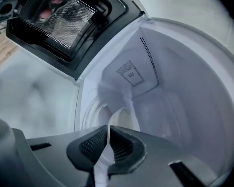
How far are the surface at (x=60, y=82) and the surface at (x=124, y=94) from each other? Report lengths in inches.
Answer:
Around 9.7 in.
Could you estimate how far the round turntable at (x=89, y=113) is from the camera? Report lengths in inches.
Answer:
Approximately 5.1 in.
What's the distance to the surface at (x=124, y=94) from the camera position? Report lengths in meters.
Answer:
Around 0.290 m.
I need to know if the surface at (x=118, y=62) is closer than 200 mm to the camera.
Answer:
Yes
